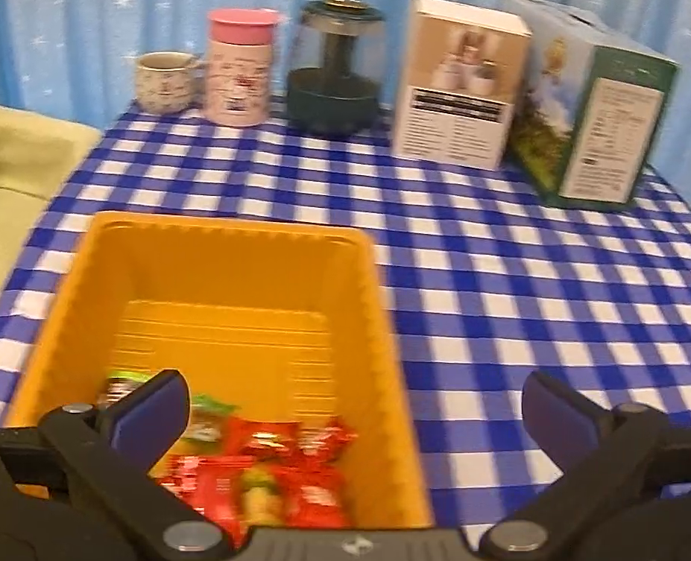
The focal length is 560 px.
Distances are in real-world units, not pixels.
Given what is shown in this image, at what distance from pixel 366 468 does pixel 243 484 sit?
0.070 m

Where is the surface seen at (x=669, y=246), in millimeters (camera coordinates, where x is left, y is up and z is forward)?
(-396, 35, 599)

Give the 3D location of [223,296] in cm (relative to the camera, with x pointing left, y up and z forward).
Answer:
(9.5, -1.3, 43.1)

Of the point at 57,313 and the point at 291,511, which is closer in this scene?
the point at 291,511

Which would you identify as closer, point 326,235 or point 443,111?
point 326,235

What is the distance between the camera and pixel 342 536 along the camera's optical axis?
6.3 cm

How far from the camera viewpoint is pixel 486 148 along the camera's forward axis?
26.33 inches

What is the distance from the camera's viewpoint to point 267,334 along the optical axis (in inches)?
16.58

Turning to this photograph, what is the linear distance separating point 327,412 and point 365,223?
233 millimetres

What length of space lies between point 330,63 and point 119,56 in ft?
1.923

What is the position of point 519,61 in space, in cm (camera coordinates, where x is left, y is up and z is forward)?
(-20.5, 25.6, 59.7)

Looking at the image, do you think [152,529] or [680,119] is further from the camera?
[680,119]

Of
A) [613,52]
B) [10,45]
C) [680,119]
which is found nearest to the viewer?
[613,52]

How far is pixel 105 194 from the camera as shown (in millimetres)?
526

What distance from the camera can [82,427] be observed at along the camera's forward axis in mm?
88

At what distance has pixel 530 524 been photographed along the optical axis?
0.062 metres

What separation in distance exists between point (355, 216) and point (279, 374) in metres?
0.219

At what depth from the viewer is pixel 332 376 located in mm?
398

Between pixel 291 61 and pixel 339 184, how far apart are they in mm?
191

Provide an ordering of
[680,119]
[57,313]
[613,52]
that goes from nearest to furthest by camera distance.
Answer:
[57,313], [613,52], [680,119]

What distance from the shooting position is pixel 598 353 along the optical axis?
17.75 inches

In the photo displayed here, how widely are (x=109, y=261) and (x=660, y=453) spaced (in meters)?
0.389

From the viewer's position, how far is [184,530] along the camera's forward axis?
0.063 m
